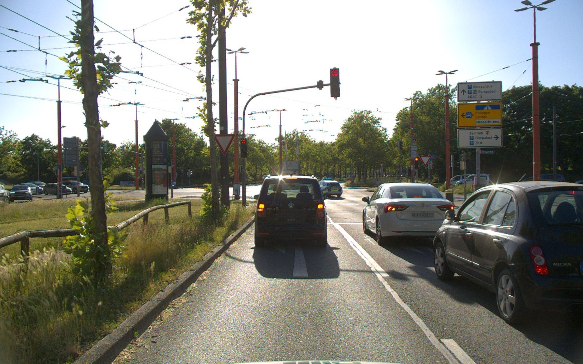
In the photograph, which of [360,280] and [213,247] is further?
[213,247]

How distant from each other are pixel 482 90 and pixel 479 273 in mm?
20898

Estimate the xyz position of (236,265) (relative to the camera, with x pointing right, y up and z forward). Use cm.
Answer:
(-110, -151, 902)

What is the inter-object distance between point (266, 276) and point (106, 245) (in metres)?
2.60

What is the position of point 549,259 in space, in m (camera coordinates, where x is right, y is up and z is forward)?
(2.62, -0.80, 5.09)

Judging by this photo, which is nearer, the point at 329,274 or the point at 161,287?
the point at 161,287

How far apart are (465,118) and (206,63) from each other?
50.2 ft

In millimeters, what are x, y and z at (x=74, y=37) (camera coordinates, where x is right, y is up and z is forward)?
(-2792, 1696, 6166)

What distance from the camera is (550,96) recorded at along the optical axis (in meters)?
69.4

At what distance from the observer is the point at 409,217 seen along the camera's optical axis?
11.3m

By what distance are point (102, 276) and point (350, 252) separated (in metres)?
5.48

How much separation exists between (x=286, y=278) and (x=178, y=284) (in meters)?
1.84

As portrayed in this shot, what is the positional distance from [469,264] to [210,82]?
10771mm

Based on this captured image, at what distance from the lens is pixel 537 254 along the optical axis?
5068 mm

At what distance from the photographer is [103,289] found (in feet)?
19.9

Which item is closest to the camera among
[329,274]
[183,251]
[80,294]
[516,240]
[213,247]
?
[516,240]

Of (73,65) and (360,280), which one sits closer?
(73,65)

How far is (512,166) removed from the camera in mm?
74971

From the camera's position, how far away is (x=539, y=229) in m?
5.19

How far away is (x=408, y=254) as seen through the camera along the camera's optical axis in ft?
33.7

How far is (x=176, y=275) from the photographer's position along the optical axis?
23.3 feet

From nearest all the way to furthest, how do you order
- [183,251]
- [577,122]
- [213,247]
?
1. [183,251]
2. [213,247]
3. [577,122]

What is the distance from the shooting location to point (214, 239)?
11359 millimetres
